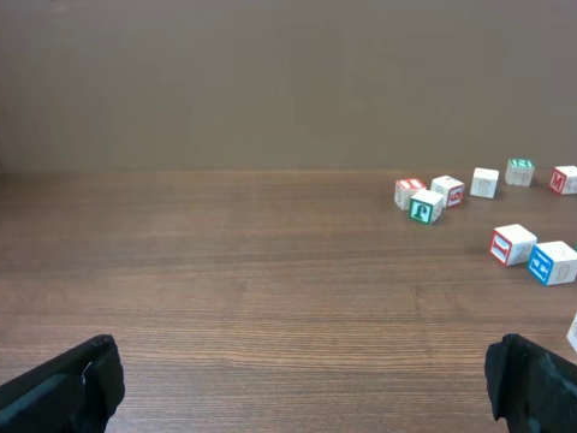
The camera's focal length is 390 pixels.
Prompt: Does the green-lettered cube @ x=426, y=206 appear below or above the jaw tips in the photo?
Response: above

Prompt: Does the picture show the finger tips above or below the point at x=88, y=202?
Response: below

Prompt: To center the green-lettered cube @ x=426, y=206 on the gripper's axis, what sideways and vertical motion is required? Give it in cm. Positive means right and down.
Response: (+13.6, +11.8)

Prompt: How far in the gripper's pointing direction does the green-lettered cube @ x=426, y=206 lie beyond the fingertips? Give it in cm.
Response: 34.8

